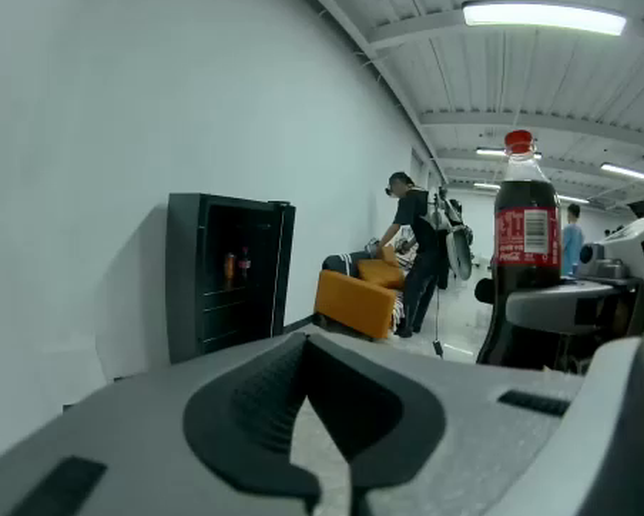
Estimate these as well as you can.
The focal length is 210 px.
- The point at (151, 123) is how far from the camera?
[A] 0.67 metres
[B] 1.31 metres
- A
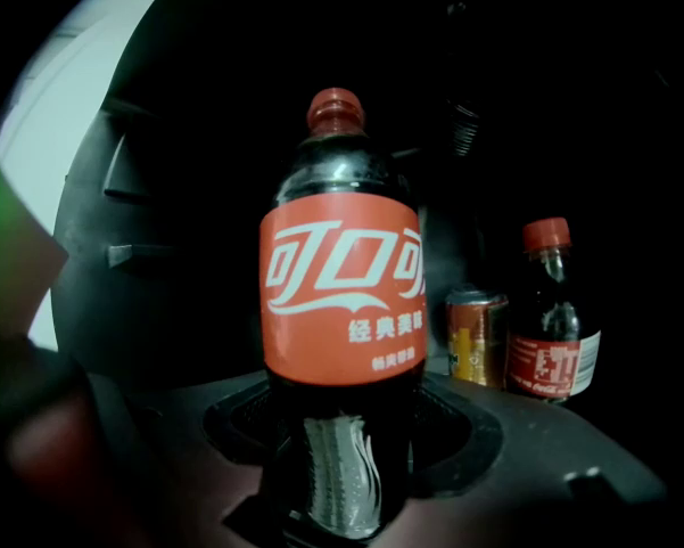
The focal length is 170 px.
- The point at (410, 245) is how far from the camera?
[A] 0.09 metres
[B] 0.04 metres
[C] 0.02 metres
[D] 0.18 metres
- A
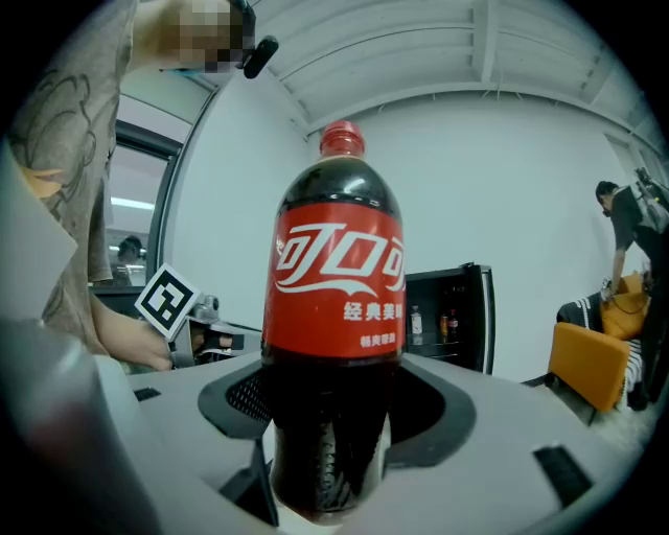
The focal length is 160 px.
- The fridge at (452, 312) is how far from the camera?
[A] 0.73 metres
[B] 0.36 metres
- A
